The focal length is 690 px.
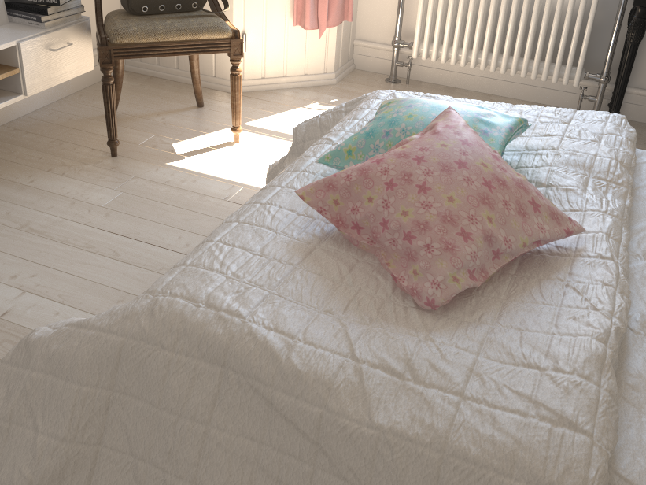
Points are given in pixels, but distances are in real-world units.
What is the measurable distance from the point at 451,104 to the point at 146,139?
1576mm

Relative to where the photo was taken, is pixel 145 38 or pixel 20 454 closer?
pixel 20 454

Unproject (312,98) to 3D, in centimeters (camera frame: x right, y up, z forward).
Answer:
(-5, 67, 320)

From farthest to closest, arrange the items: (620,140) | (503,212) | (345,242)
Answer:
1. (620,140)
2. (345,242)
3. (503,212)

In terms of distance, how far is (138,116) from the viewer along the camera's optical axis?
2899 mm

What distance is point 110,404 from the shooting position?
3.46ft

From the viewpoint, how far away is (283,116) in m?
3.00

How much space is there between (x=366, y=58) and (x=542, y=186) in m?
2.30

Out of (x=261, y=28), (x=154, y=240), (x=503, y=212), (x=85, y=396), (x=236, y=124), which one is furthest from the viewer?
(x=261, y=28)

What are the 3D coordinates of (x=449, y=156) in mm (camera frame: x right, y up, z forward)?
(217, 147, 1179)

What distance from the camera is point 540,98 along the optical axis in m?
3.31

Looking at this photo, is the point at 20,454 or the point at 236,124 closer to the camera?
the point at 20,454

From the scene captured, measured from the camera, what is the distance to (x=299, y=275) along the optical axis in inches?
44.5

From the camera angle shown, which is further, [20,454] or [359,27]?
[359,27]

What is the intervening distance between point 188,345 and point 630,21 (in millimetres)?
2693

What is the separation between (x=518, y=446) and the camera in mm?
861

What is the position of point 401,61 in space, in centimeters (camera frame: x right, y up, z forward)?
(39, 90, 340)

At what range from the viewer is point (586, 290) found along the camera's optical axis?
3.61ft

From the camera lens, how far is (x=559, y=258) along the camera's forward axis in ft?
3.92

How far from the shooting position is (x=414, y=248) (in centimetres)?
109

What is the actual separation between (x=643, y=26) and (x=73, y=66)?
224 centimetres

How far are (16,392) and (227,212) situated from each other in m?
1.24

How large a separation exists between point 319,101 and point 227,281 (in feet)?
7.17
